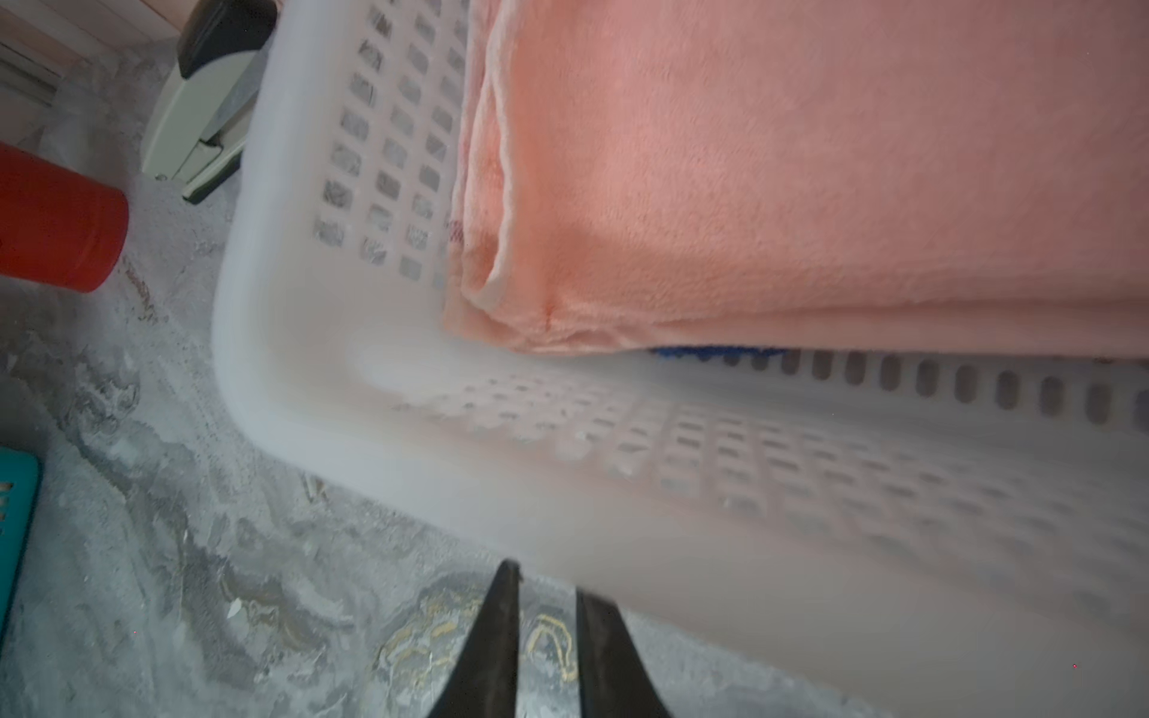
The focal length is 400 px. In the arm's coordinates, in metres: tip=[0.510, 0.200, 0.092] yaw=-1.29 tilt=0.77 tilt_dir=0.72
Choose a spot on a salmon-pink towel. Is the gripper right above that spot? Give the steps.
Salmon-pink towel: pixel (760, 173)
Where the gripper would land: (611, 525)
Error right in the picture ≈ 0.059 m
Error up in the picture ≈ 0.104 m
Picture right, in the arm's axes = (cos(yaw), sin(yaw)) = (cos(-1.29), sin(-1.29)) = (0.277, -0.961)
Picture up, in the arm's axes = (-sin(yaw), cos(yaw)) = (0.961, 0.277)
Move = error right · picture right + error up · picture up = 0.059 · (0.277, -0.961) + 0.104 · (0.961, 0.277) = (0.116, -0.028) m
New position = tip + move = (0.510, 0.200) + (0.116, -0.028) = (0.626, 0.172) m
Distance to move = √(0.116² + (-0.028)²) = 0.119 m
Lined up (within 0.02 m)? 0.119 ≥ 0.02, so no
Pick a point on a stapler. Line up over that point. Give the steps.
Stapler: pixel (201, 115)
Where the gripper would land: (611, 525)
Error right in the picture ≈ -0.251 m
Error up in the picture ≈ 0.225 m
Picture right, in the arm's axes = (cos(yaw), sin(yaw)) = (cos(-1.29), sin(-1.29)) = (0.277, -0.961)
Picture up, in the arm's axes = (-sin(yaw), cos(yaw)) = (0.961, 0.277)
Move = error right · picture right + error up · picture up = -0.251 · (0.277, -0.961) + 0.225 · (0.961, 0.277) = (0.147, 0.304) m
New position = tip + move = (0.510, 0.200) + (0.147, 0.304) = (0.657, 0.504) m
Distance to move = √(0.147² + 0.304²) = 0.338 m
Lined up before moving (within 0.02 m)? 0.338 ≥ 0.02, so no
